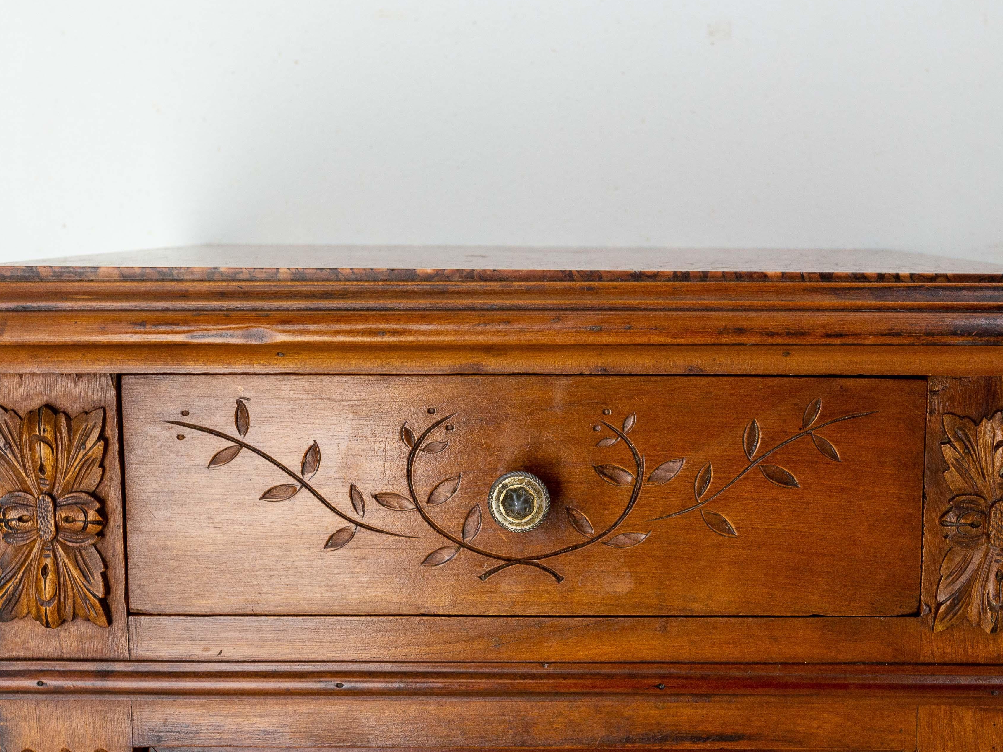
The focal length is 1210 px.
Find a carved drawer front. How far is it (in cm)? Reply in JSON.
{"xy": [476, 535], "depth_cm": 42.4}
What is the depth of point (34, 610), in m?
0.42
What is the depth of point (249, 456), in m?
0.42
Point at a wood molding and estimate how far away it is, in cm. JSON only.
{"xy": [535, 326], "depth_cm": 39.3}
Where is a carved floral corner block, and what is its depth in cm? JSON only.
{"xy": [49, 514], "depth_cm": 41.6}
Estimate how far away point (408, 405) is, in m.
0.42
